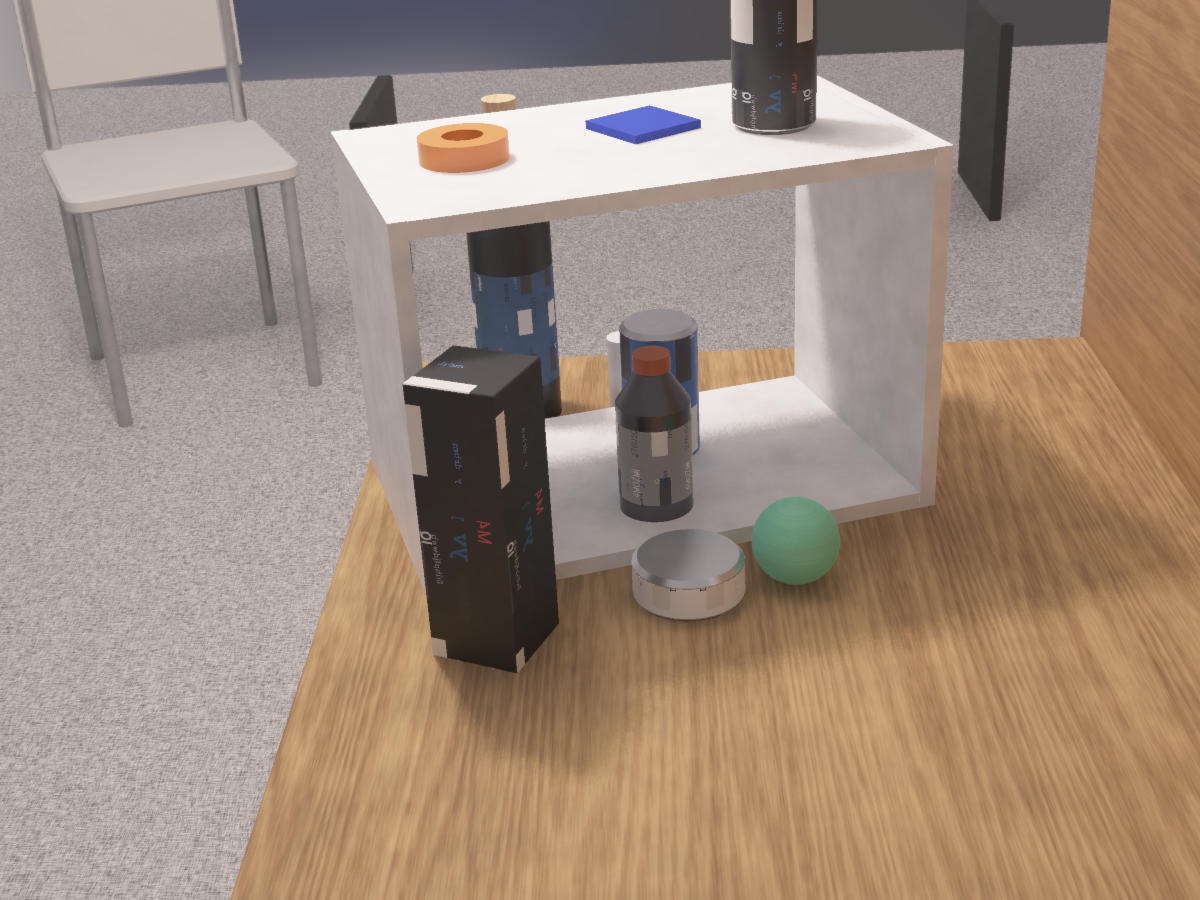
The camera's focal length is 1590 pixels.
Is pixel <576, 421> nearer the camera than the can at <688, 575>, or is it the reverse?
The can at <688, 575>.
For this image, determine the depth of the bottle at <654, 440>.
1.25 m.
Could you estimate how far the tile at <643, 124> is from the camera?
1.25 m.
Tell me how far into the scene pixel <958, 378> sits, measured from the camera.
1.53 m.
